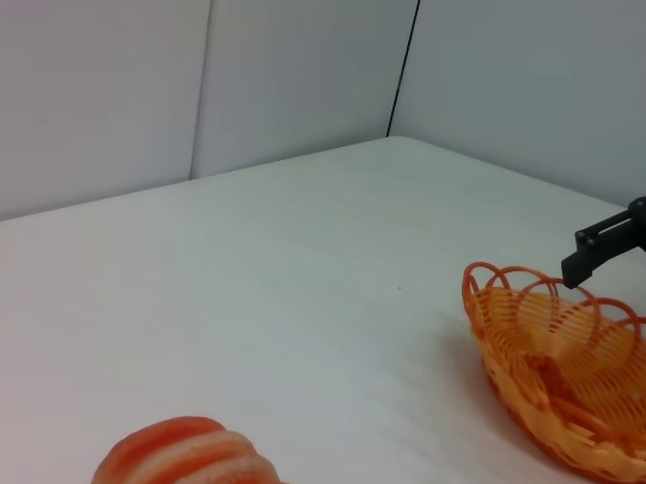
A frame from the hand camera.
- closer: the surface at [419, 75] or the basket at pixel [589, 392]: The basket at pixel [589, 392]
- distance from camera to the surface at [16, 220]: 48.6 cm
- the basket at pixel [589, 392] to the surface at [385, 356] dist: 11.8 cm
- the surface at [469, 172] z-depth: 82.7 cm
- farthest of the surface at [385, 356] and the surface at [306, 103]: The surface at [306, 103]
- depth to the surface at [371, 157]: 81.3 cm
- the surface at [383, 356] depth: 41.7 cm
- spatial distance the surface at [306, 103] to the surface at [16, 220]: 33.1 cm
